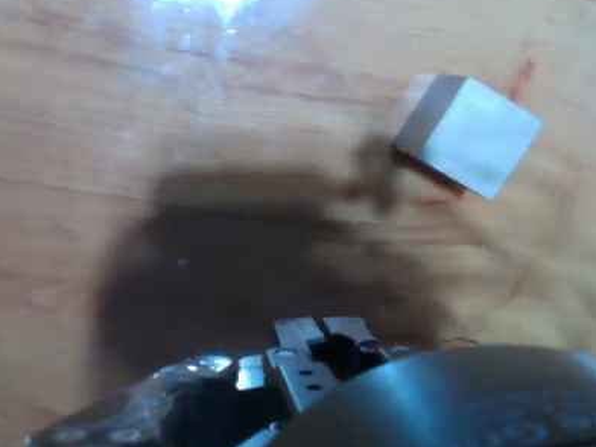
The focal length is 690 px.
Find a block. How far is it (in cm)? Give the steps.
Location: (469, 133)
Edges: (418, 103), (518, 161)
Span in pixels = √((518 - 418)² + (161 - 103)²) = 116 px
Physical span ≈ 6.3 cm
Depth = focal length × physical span / span in pixels = 690 × 6.3 / 116 = 37.5 cm
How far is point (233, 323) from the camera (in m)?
0.434
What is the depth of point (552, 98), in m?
0.411
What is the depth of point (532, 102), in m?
0.412
